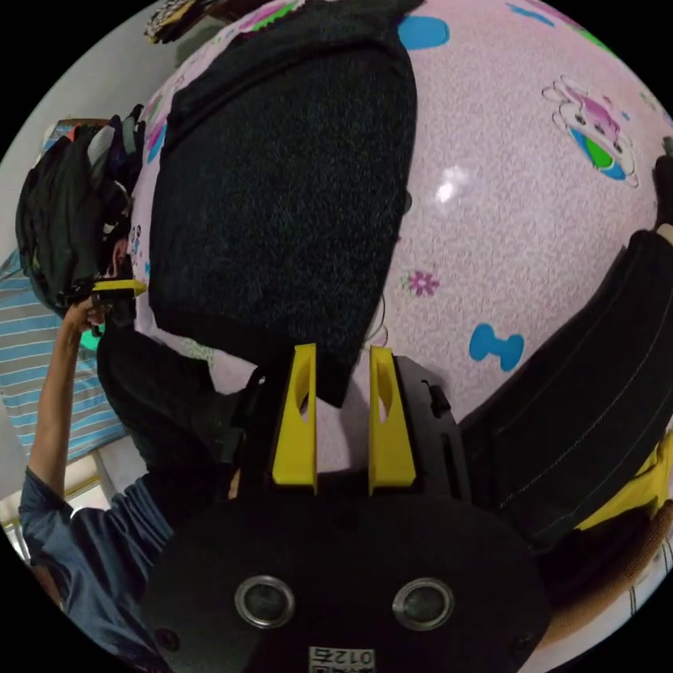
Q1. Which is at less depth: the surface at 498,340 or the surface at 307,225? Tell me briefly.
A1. The surface at 498,340, it seems.

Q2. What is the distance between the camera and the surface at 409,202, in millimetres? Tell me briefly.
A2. 177 millimetres or so.

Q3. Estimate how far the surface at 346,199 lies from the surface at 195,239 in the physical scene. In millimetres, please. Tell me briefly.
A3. About 275 millimetres.

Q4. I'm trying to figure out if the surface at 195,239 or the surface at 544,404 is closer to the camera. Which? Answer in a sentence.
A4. The surface at 544,404 is closer.

